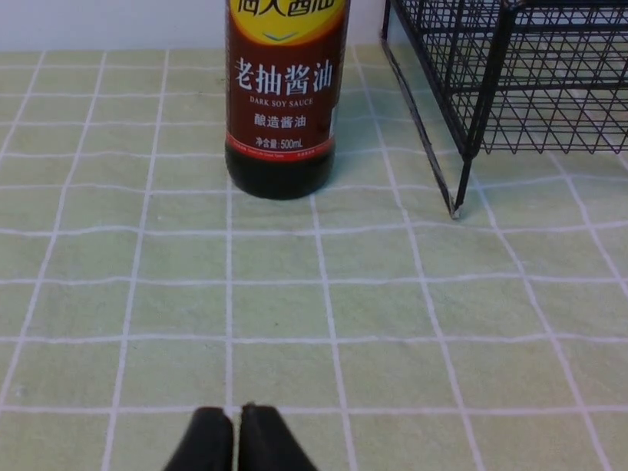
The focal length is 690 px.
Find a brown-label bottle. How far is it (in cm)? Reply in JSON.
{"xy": [287, 33], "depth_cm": 33.3}
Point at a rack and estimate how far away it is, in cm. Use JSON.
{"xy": [563, 75], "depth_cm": 49.9}
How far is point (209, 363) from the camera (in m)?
0.315
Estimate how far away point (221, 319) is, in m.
0.335
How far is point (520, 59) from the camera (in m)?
0.517
